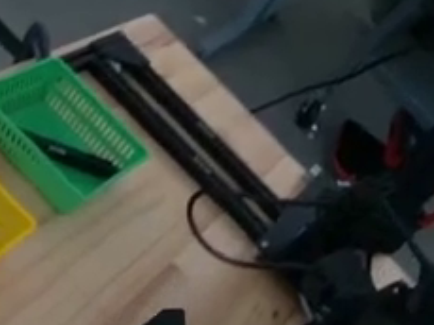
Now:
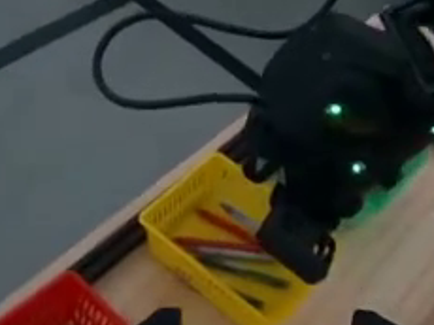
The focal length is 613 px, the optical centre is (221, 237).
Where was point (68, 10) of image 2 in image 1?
out of view
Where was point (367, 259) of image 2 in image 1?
[71, 246]
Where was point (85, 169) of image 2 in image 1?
out of view
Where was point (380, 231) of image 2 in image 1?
[92, 221]
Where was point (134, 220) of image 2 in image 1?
out of view
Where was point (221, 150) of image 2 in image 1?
out of view
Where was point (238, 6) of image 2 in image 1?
out of view
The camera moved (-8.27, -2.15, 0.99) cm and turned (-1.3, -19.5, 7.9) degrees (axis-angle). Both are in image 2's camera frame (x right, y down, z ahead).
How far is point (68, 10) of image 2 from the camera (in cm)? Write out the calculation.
Same point in image 1: out of view, so can't triangulate
Depth ≈ 197.5 cm
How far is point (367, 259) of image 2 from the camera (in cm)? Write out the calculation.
Same point in image 1: (71, 246)
Lens distortion: small
Corrected for the turn = (71, 246) rotated by (1.3, 19.5, -7.9) degrees = (284, 238)
Disparity in x = 284 - 367 = -83 px
Pixels from centre = 284 - 221 = 63 px
Depth = (focal length × move right - pixels from centre × move ahead) / disparity = (613 × (-8.27) - 63 × 0.99) / (-83) = (-5069.51 - 62.37) / (-83) = -5131.88 / (-83) = 61.8 cm
